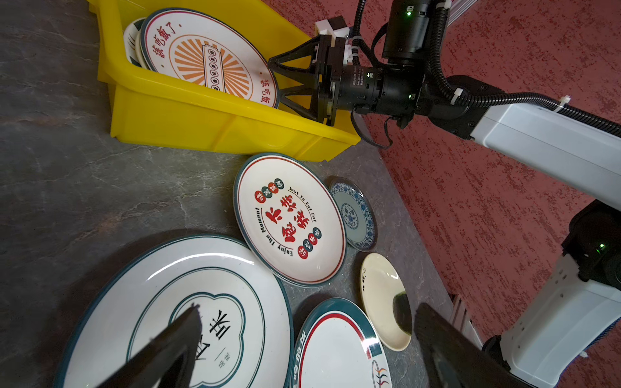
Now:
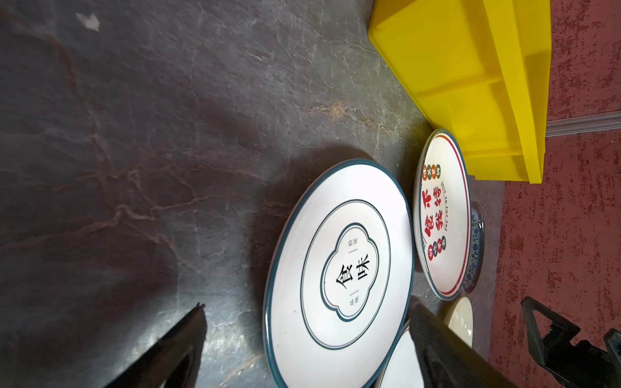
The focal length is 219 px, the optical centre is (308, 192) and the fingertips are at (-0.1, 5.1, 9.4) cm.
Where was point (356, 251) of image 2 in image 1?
[202, 318]
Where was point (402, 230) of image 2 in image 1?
[251, 261]
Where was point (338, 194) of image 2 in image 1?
[142, 292]
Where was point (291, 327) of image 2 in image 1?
out of view
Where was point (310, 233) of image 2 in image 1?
[121, 346]
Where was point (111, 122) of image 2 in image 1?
out of view
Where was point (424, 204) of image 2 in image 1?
[272, 221]
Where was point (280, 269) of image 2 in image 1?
out of view
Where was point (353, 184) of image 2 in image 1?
[160, 269]
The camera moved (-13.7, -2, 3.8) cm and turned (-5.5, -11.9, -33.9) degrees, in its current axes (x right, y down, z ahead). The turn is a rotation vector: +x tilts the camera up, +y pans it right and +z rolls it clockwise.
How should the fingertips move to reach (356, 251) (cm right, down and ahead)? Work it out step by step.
Same point in image 1: (202, 318)
Lens distortion: small
Without the rotation = (202, 318) rotated by (5.5, 11.9, 33.9) degrees = (215, 225)
Parallax in x = 215 - 356 = -141 px
Pixels from centre = 215 - 308 = -93 px
Depth = (focal length · move right - pixels from centre · move ahead) / parallax = (219 · (-13.7) - (-93) · 3.8) / (-141) = (-3000.3 - (-353.4)) / (-141) = -2646.9 / (-141) = 18.8 cm
Right of the camera ≈ 4.1 cm
Down from the camera ≈ 4.7 cm
Offset = (right, down, depth) - fingertips = (4.1, 4.7, 18.8) - (-0.1, 5.1, 9.4) = (4.2, -0.4, 9.4) cm
Would the fingertips close on that exact spot? no
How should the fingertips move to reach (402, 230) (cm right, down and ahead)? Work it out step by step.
Same point in image 1: (251, 261)
Lens distortion: small
Without the rotation = (251, 261) rotated by (5.5, 11.9, 33.9) degrees = (275, 209)
Parallax in x = 275 - 402 = -127 px
Pixels from centre = 275 - 308 = -33 px
Depth = (focal length · move right - pixels from centre · move ahead) / parallax = (219 · (-13.7) - (-33) · 3.8) / (-127) = (-3000.3 - (-125.4)) / (-127) = -2874.9 / (-127) = 22.6 cm
Right of the camera ≈ 9.8 cm
Down from the camera ≈ 3.7 cm
Offset = (right, down, depth) - fingertips = (9.8, 3.7, 22.6) - (-0.1, 5.1, 9.4) = (9.9, -1.4, 13.2) cm
Would the fingertips close on that exact spot? no
